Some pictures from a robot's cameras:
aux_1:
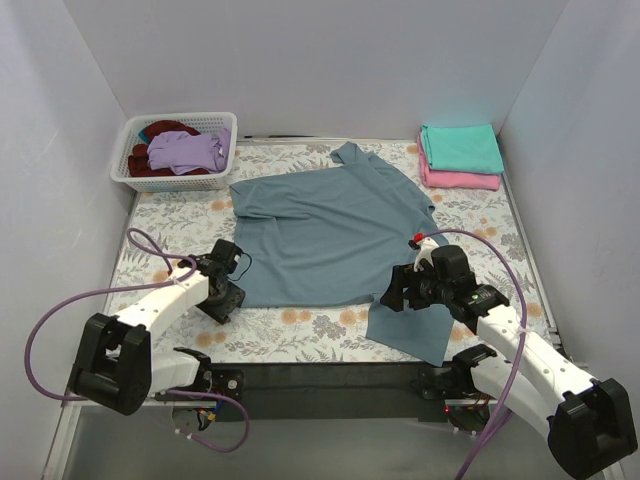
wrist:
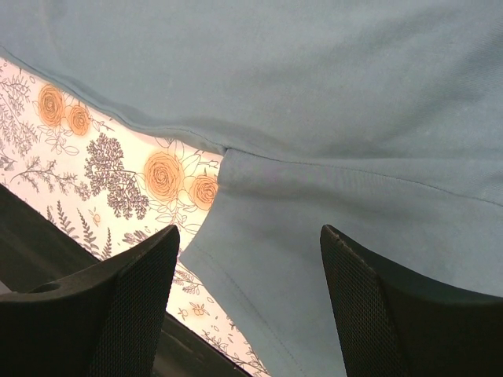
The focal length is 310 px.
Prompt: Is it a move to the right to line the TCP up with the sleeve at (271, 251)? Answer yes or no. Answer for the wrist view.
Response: yes

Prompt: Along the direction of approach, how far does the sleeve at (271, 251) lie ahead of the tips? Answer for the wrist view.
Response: approximately 2.4 cm

